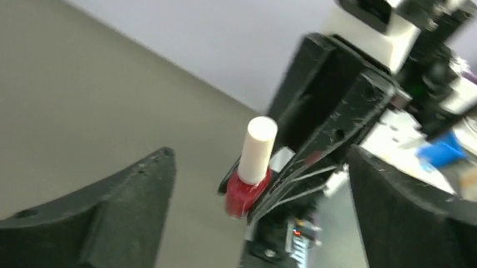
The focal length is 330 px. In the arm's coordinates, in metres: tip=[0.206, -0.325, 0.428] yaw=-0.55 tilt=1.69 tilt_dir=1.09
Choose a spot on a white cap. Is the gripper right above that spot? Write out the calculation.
White cap: at (262, 131)
Spot straight below the gripper: below the image
Error right in the image ≈ 0.001 m
Error up in the image ≈ 0.015 m
Image right, in the arm's axes = (cos(yaw), sin(yaw)) = (cos(-0.55), sin(-0.55)) = (0.853, -0.523)
Image up, in the arm's axes = (-sin(yaw), cos(yaw)) = (0.523, 0.853)
Move = error right × image right + error up × image up = 0.001 × (0.853, -0.523) + 0.015 × (0.523, 0.853) = (0.009, 0.012) m
Target = tip + move = (0.206, -0.325) + (0.009, 0.012) = (0.215, -0.313) m
Length of the move = √(0.009² + 0.012²) = 0.015 m
Lined up (within 0.02 m)? 0.015 < 0.02, so yes
